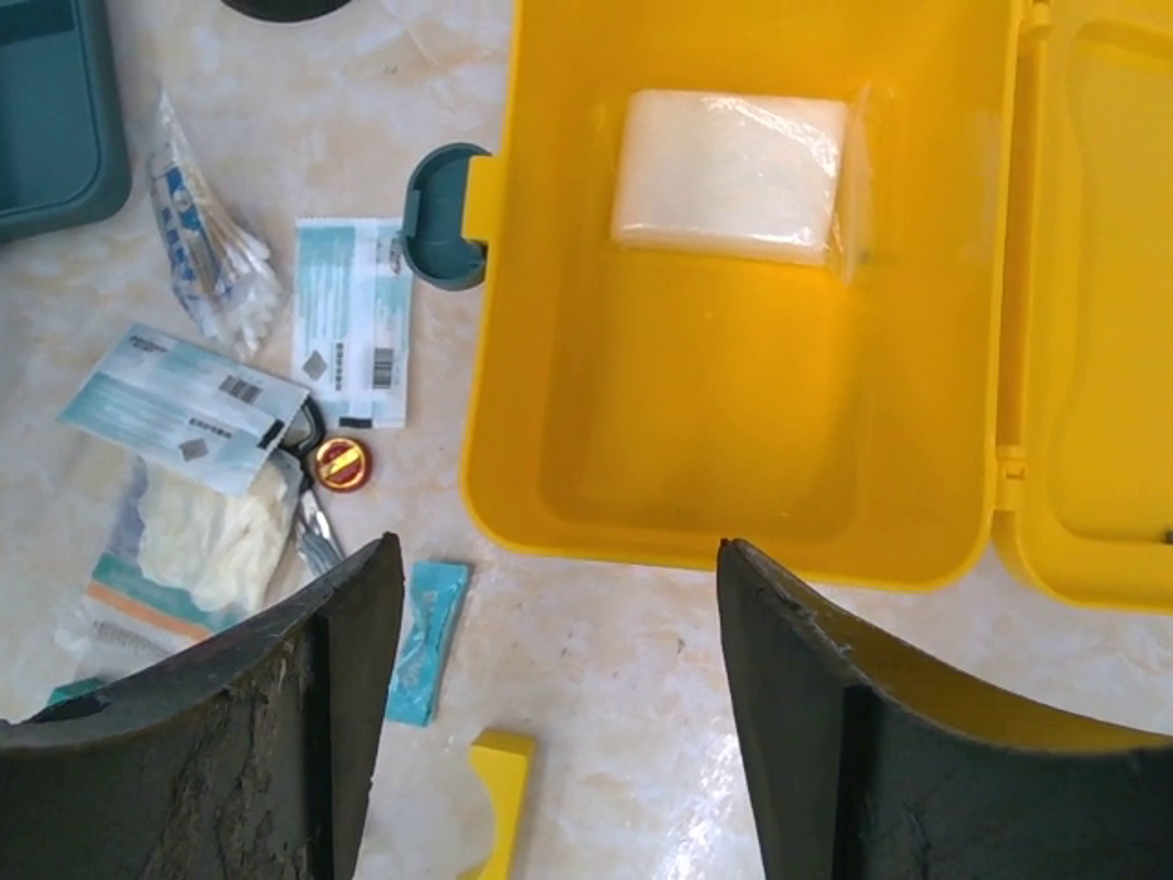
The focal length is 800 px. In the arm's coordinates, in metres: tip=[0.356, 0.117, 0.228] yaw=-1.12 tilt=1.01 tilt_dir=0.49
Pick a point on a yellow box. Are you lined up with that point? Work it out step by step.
Yellow box: pixel (1067, 380)
Where the gripper would land if it went straight down: (583, 555)
Offset right in the picture ≈ 0.158 m
Offset up in the picture ≈ 0.057 m
Picture right, in the arm's axes = (cos(yaw), sin(yaw)) = (cos(-1.12), sin(-1.12)) = (0.436, -0.900)
Picture up, in the arm's axes = (-sin(yaw), cos(yaw)) = (0.900, 0.436)
Move = offset right · picture right + offset up · picture up = 0.158 · (0.436, -0.900) + 0.057 · (0.900, 0.436) = (0.120, -0.117) m
New position = tip + move = (0.356, 0.117) + (0.120, -0.117) = (0.476, 0.000) m
Distance to move = √(0.120² + (-0.117)²) = 0.168 m
Lined up (within 0.02 m)? 0.168 ≥ 0.02, so no
